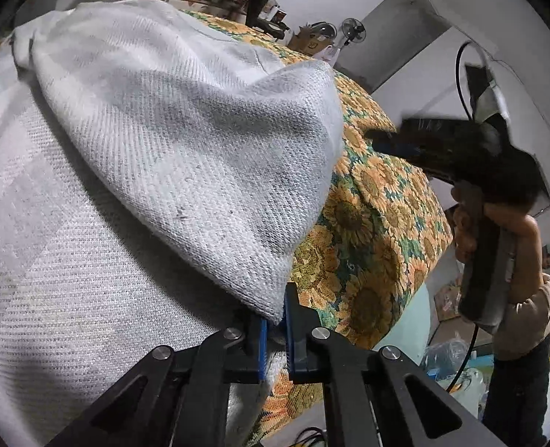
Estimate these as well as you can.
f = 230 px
**Question:** Estimate how far from the lens the spot at pixel [419, 61] is.
**Answer:** 235.9cm

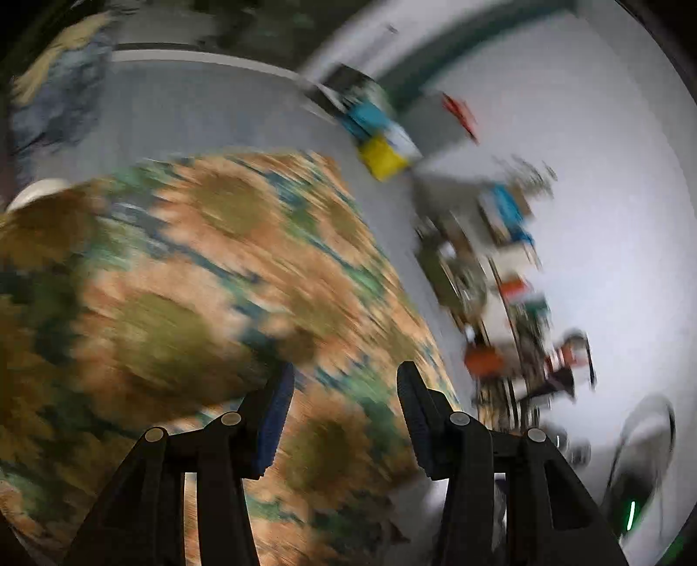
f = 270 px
**Question:** Estimate how far from the lens the spot at pixel [391, 122] is.
**Answer:** 161.9cm

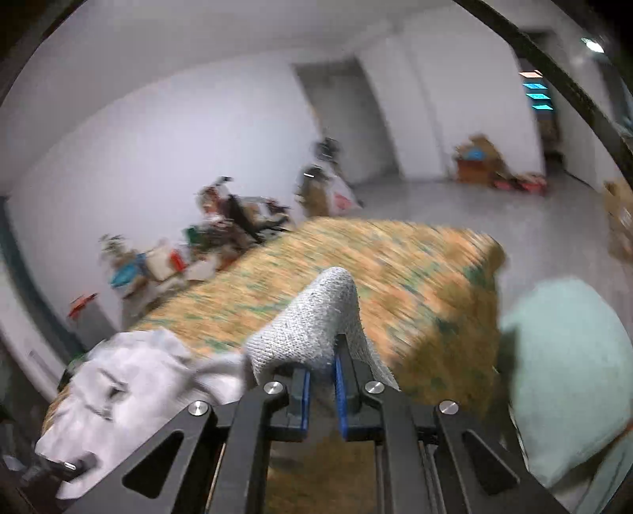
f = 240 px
**Question:** Estimate how far from the lens the spot at pixel [308, 163] is.
**Answer:** 299.6cm

